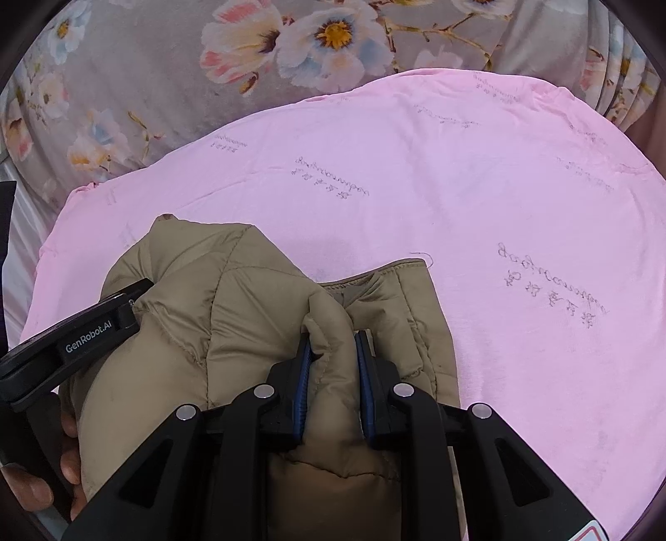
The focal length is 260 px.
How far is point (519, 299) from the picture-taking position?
0.436 feet

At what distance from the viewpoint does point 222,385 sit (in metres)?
0.104

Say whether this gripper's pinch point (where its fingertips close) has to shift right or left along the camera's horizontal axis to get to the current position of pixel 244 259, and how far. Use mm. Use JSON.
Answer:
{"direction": "left", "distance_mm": 50}

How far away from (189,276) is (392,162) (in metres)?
0.226

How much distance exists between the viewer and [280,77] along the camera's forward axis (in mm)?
387

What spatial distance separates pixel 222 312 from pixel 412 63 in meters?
0.551

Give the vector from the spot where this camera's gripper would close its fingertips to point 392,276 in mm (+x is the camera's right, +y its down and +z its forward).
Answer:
(32, -38, 13)

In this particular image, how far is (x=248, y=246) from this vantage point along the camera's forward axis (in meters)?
0.139

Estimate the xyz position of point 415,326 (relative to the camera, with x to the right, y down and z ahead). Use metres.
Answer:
(0.039, 0.023, 0.119)

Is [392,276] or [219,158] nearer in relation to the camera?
[392,276]

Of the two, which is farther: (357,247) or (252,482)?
(357,247)

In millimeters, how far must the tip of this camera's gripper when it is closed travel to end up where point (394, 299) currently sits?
40

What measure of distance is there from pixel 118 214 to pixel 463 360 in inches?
23.53

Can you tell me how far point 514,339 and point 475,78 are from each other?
0.511m

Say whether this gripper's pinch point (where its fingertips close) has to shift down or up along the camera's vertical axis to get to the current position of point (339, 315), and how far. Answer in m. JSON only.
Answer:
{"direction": "up", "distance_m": 0.020}

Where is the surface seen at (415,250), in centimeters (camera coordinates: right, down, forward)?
(5.8, -2.1, 17.8)

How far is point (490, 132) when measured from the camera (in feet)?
0.848

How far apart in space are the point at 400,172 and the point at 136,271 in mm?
253

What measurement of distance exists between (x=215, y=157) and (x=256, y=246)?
12.69 inches

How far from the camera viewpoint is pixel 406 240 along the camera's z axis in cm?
18.6

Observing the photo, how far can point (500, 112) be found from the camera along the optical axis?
296 millimetres

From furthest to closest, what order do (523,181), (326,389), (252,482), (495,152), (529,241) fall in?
(495,152) → (523,181) → (529,241) → (326,389) → (252,482)

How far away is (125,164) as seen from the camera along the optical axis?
47.0cm

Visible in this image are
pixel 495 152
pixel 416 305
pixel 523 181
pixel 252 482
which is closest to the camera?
pixel 252 482

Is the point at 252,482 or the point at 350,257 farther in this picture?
the point at 350,257

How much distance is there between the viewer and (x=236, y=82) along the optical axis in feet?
1.229

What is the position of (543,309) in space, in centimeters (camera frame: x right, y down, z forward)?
(13.3, 1.9, 12.3)
